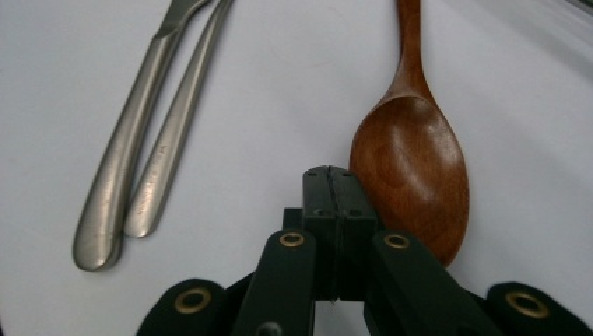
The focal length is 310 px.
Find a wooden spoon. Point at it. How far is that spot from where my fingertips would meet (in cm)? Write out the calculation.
Where the fingertips would meet: at (320, 185), depth ~ 11.2 cm
Wooden spoon: at (409, 157), depth ~ 8.5 cm
Ahead = object depth - fingertip depth = 8.5 - 11.2 = -2.7 cm
Right of the fingertips ~ 2.3 cm
Down from the fingertips ~ -0.9 cm
Total distance = sqrt(ahead**2 + right**2 + down**2) = sqrt((-2.7)**2 + 2.3**2 + (-0.9)**2) = 3.7 cm
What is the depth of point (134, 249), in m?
0.116
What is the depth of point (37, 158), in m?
0.137
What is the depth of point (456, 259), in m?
0.102
